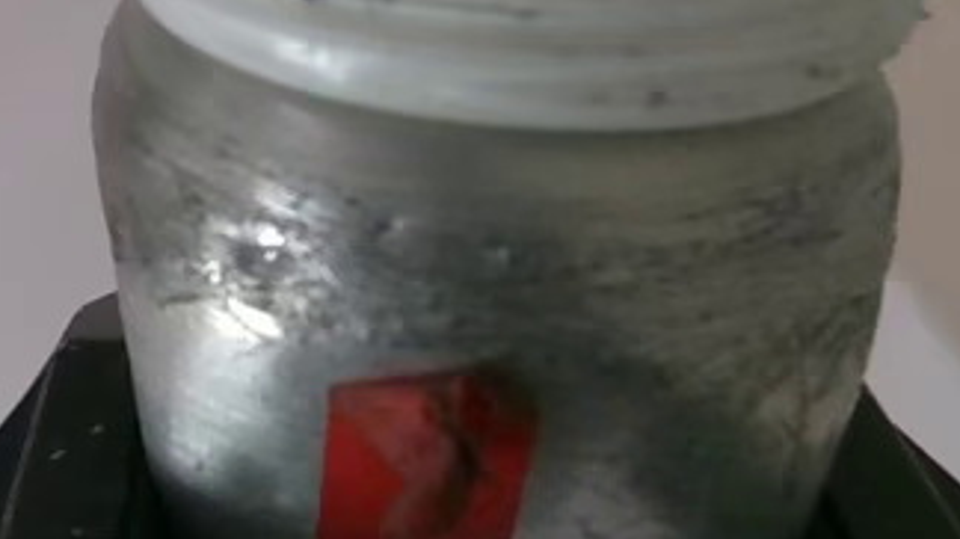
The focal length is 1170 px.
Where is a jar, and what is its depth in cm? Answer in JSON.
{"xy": [505, 324], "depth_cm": 5.5}
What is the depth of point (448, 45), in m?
0.051
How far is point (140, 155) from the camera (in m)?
0.060
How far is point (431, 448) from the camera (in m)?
0.057
